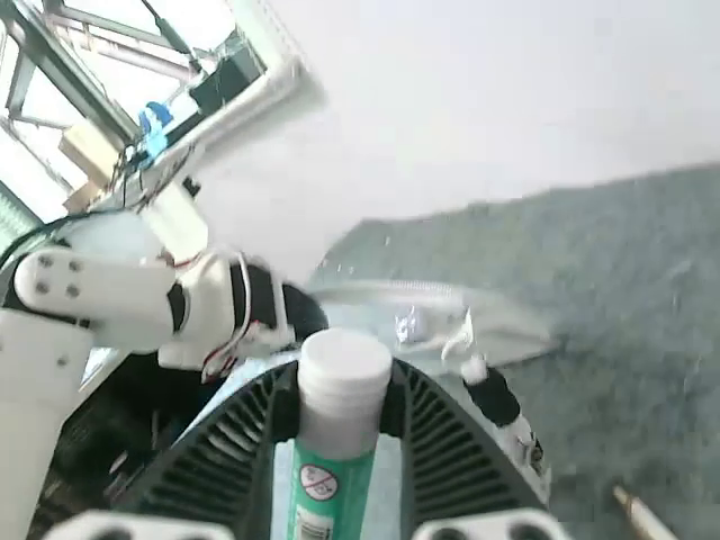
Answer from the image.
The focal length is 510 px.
Q1. Estimate how far from the lens the spot at x=655, y=198 is. Reply in plain English.
A1. About 46.2 centimeters from the camera.

Q2. If I'm looking through this camera, how far away is the spot at x=439, y=414? Reply in plain English.
A2. Estimated at 10.3 centimeters.

Q3. Compare the depth of the spot at x=473, y=456 and the spot at x=585, y=172; which is closer to the camera? Reply in plain English.
A3. The nearer one is the spot at x=473, y=456.

Q4. Farther one, the spot at x=173, y=512 or the spot at x=664, y=296? Reply in plain English.
A4. That's the spot at x=664, y=296.

Q5. Please report the distance between the lens and the spot at x=422, y=73. Reply in plain English.
A5. 58.6 centimeters from the camera.

Q6. Please determine how far apart the spot at x=585, y=172 and the spot at x=655, y=198 are. Reply in plain English.
A6. I'd say 12.2 centimeters.

Q7. Please give distance of the spot at x=664, y=296 from the spot at x=439, y=414. Reply in plain English.
A7. Around 34.0 centimeters.

Q8. How far do you reckon the spot at x=173, y=512 is from the spot at x=422, y=73? Reply in plain English.
A8. Looks like 58.0 centimeters.

